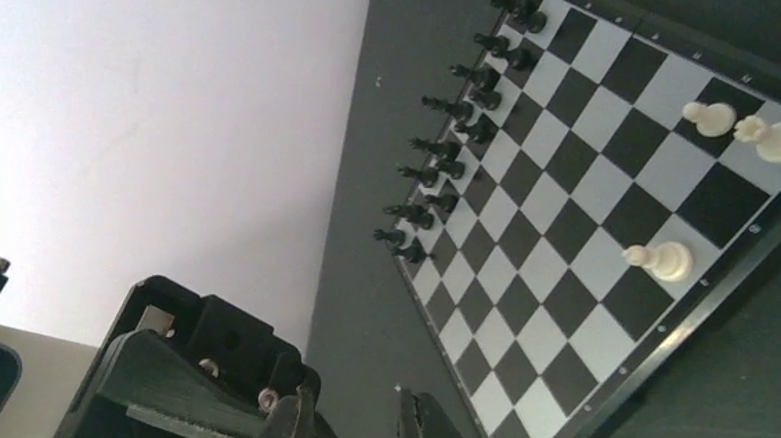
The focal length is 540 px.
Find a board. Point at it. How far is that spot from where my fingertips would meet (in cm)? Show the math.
Where the fingertips would meet: pixel (355, 421), depth ≈ 9.6 cm
Board: pixel (549, 329), depth ≈ 33.4 cm
Ahead = object depth − fingertip depth = 33.4 − 9.6 = 23.8 cm
Right of the fingertips ≈ 12.7 cm
Down from the fingertips ≈ 2.6 cm
Total distance = √(ahead² + right² + down²) = √(23.8² + 12.7² + 2.6²) = 27.1 cm
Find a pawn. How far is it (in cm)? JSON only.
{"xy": [666, 260], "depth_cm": 26.1}
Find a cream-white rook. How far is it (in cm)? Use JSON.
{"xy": [770, 138], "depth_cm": 22.6}
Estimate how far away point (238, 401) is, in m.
0.121
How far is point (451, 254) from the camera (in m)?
0.444
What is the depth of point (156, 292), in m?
0.175
